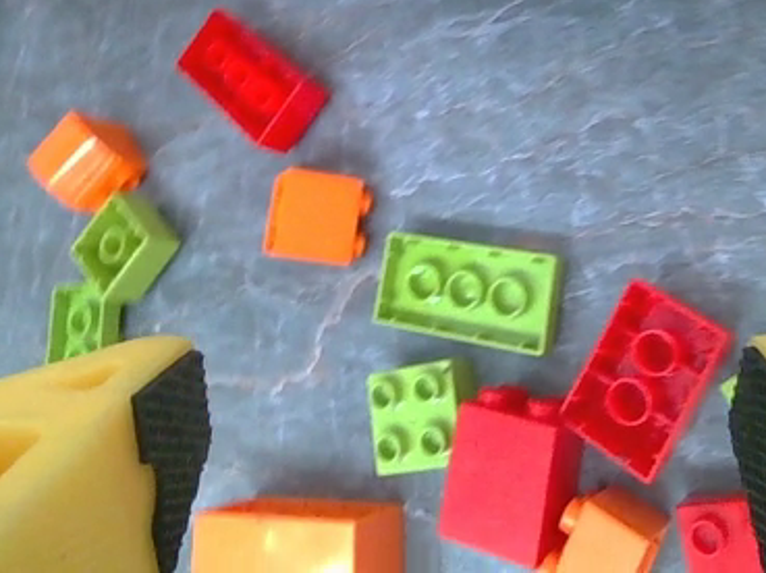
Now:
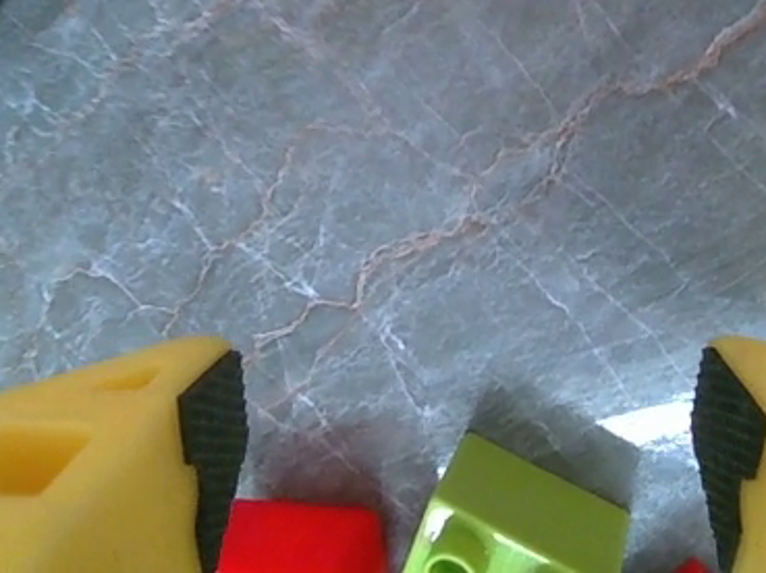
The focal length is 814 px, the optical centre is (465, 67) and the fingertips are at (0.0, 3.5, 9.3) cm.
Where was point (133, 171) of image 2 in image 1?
[704, 87]
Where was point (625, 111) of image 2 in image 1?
out of view
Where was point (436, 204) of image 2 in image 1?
out of view
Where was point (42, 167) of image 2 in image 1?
[646, 56]
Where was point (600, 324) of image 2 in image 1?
out of view
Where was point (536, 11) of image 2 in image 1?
out of view
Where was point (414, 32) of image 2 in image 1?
out of view
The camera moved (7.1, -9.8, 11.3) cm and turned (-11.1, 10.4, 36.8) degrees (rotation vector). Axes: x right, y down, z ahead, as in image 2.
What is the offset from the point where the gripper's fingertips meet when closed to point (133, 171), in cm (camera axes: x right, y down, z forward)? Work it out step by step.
In image 1: (704, 87)
Lens distortion: small
Corrected for the turn = (704, 87) rotated by (11.1, -10.4, -36.8) degrees = (480, -162)
Disparity in x = 480 - 133 = 347 px
Pixels from centre = 480 - 465 = 15 px
Depth = (focal length * move right - pixels from centre * move ahead) / disparity = (814 * 7.1 - 15 * 11.3) / 347 = (5779.4 - 169.5) / 347 = 5609.9 / 347 = 16.2 cm
Right of the camera = (x - centre x) * depth / focal length = (133 - 465) * 16.2 / 814 = -6.6 cm
Down from the camera = (y - centre y) * depth / focal length = (171 - 67) * 16.2 / 814 = 2.1 cm
Offset = (right, down, depth) - fingertips = (-6.6, 2.1, 16.2) - (0.0, 3.5, 9.3) = (-6.6, -1.4, 6.9) cm
Between the fingers? no
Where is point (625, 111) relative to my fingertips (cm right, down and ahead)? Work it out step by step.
In image 1: out of view, so can't triangulate
Estimated depth: about 13.0 cm
Right of the camera = (x - centre x) * depth / focal length = (625 - 465) * 13.0 / 814 = 2.6 cm
Down from the camera = (y - centre y) * depth / focal length = (111 - 67) * 13.0 / 814 = 0.7 cm
Offset = (right, down, depth) - fingertips = (2.6, 0.7, 13.0) - (0.0, 3.5, 9.3) = (2.6, -2.8, 3.7) cm
Between the fingers? no
